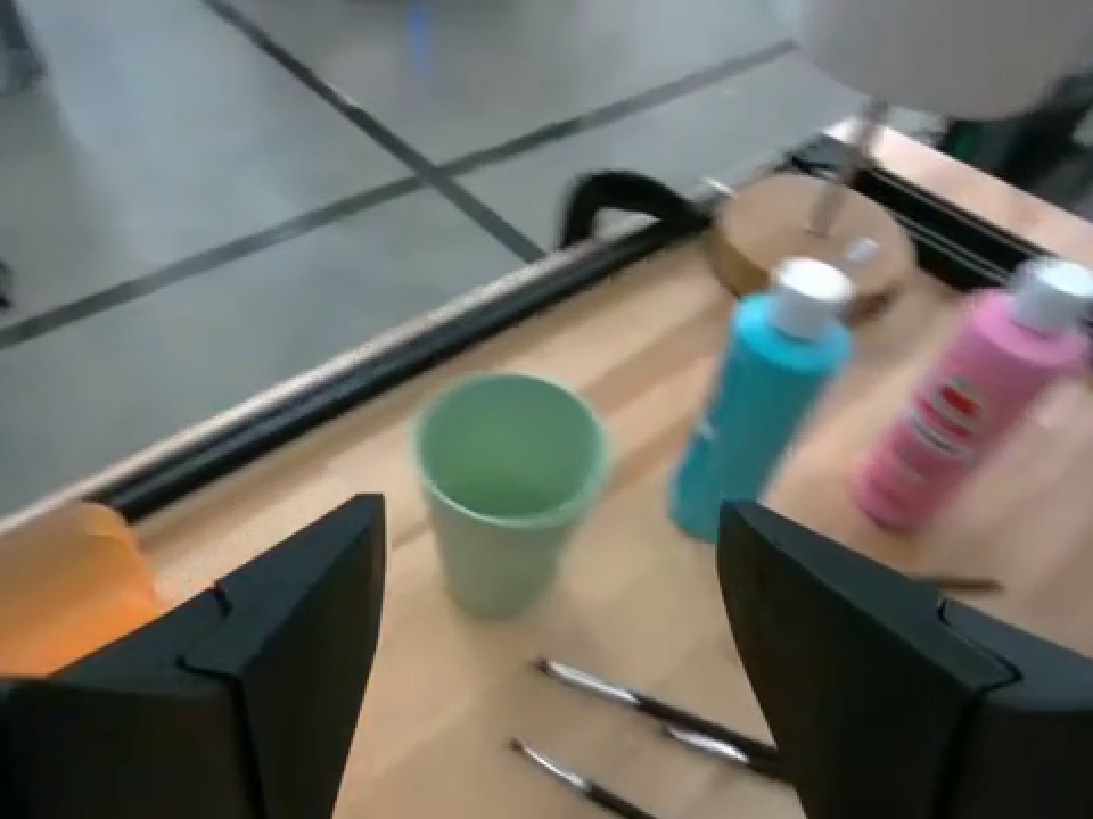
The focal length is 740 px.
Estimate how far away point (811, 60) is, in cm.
41.8
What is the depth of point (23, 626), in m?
0.343
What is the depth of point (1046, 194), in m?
1.953
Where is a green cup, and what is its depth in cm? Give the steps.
Position in the image: (506, 483)
Opposite edges: (491, 375), (545, 589)
Apparent span = sqrt((545 - 491)**2 + (589 - 375)**2) = 221 px
True span ~ 10.5 cm
Depth = focal length * true span / apparent span = 740 * 10.5 / 221 = 35.2 cm
